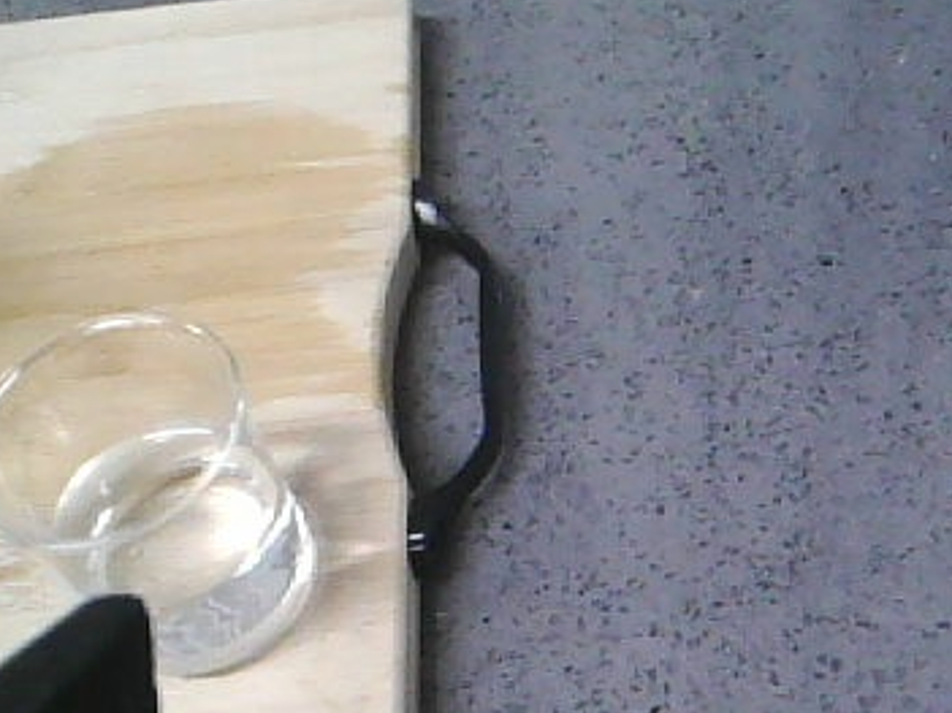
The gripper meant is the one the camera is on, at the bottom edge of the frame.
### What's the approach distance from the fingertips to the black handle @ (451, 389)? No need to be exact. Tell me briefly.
Estimated 8 inches.

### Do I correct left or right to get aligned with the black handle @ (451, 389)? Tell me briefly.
Left.

